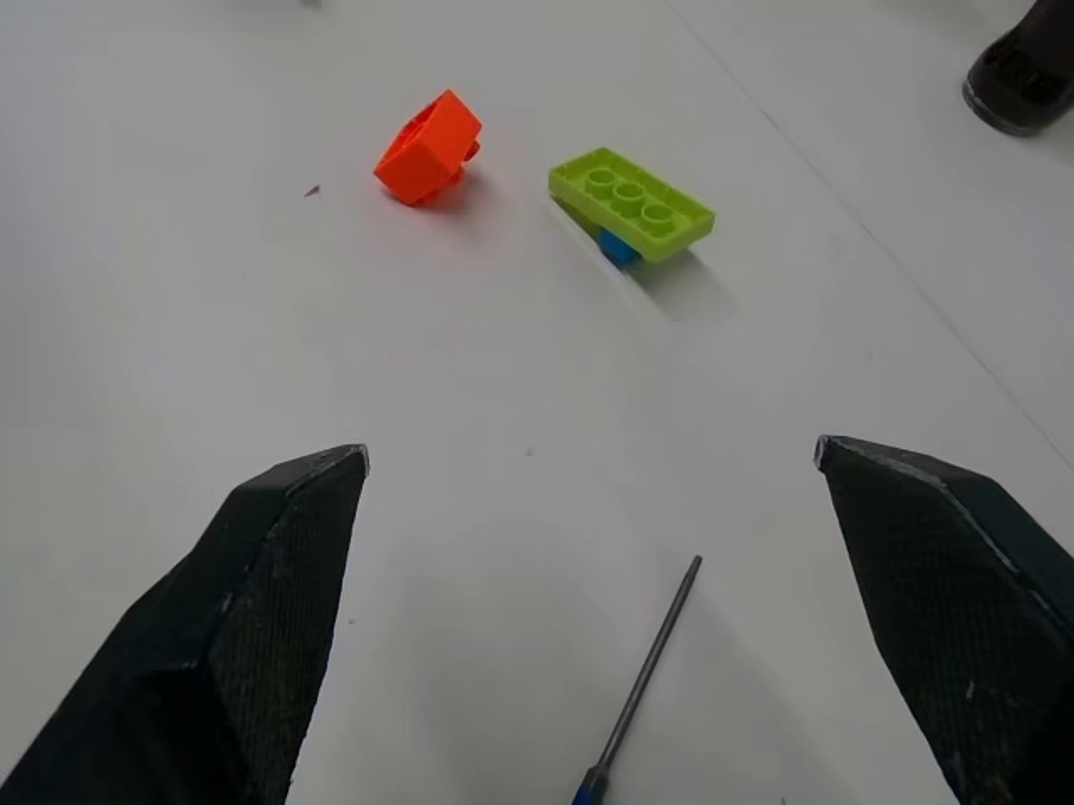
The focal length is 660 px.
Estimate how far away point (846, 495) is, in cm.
9.5
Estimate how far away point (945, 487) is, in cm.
7.4
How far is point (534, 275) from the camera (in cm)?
25.7
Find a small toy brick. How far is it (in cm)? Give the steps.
Position in the image: (423, 160)
Opposite edges: (392, 190), (474, 114)
Span in the image = √((474 - 392)² + (190 - 114)²) = 112 px
True span ≈ 4.2 cm
Depth = focal length · true span / span in the image = 660 · 4.2 / 112 = 24.8 cm
